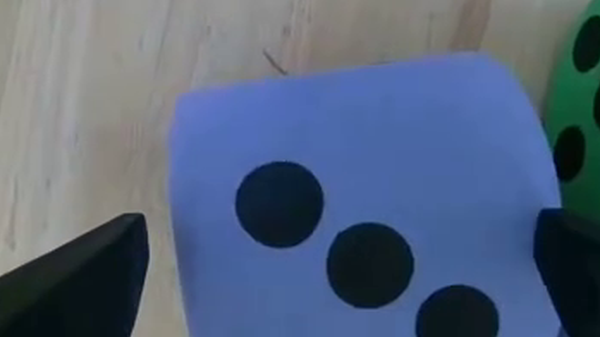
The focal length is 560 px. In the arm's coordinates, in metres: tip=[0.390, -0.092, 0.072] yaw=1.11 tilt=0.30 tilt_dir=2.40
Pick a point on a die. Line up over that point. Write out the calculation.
Die: at (363, 179)
Where the gripper would land: (341, 230)
Error right in the picture: about 0.005 m
Error up in the picture: about 0.010 m
Picture right, in the arm's axes = (cos(yaw), sin(yaw)) = (cos(1.11), sin(1.11)) = (0.445, 0.896)
Picture up, in the arm's axes = (-sin(yaw), cos(yaw)) = (-0.896, 0.445)
Move = error right * picture right + error up * picture up = 0.005 * (0.445, 0.896) + 0.010 * (-0.896, 0.445) = (-0.007, 0.009) m
Goal = tip + move = (0.390, -0.092) + (-0.007, 0.009) = (0.383, -0.083) m
Distance to move = sqrt((-0.007)^2 + 0.009^2) = 0.011 m
Already lined up (within 0.02 m)? 0.011 < 0.02, so yes
